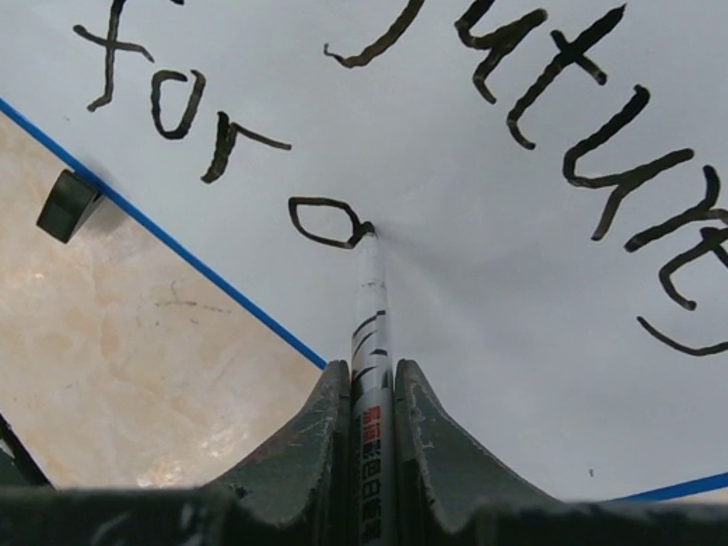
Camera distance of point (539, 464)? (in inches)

9in

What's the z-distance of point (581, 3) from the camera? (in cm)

12cm

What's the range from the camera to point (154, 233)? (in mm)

241mm

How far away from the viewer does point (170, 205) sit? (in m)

0.22m

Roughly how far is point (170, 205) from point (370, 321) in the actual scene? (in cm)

11cm

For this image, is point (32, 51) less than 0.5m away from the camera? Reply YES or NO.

YES

